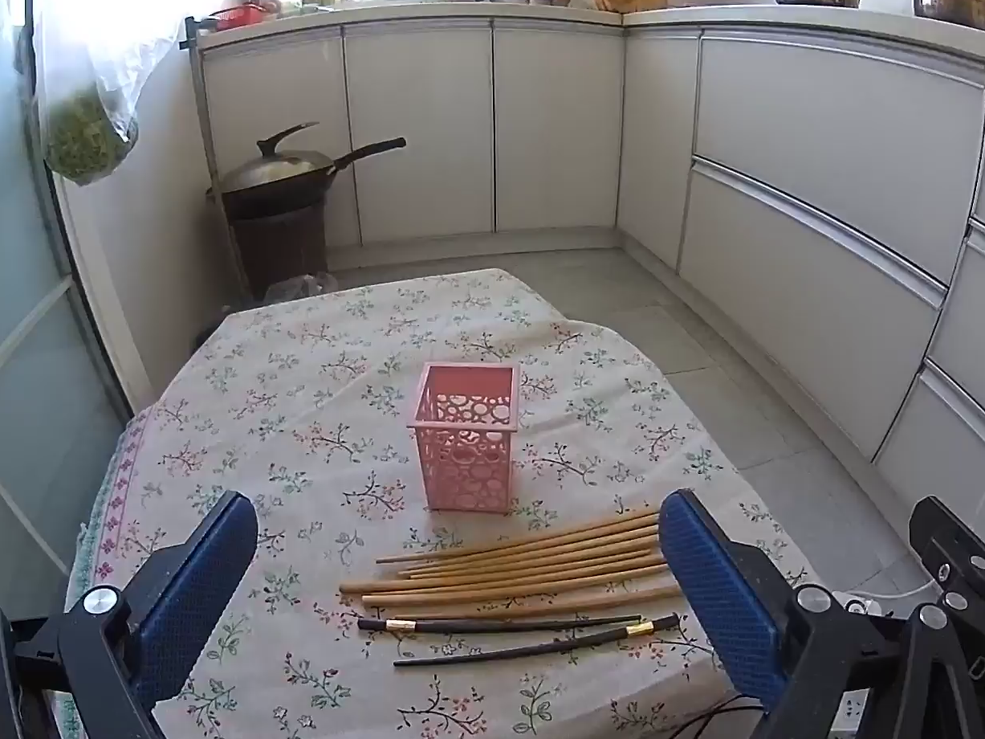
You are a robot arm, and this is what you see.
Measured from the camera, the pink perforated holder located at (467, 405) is 40.8cm away.
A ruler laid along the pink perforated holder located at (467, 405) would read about 12.0cm.
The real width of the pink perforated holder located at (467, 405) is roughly 6.8cm.
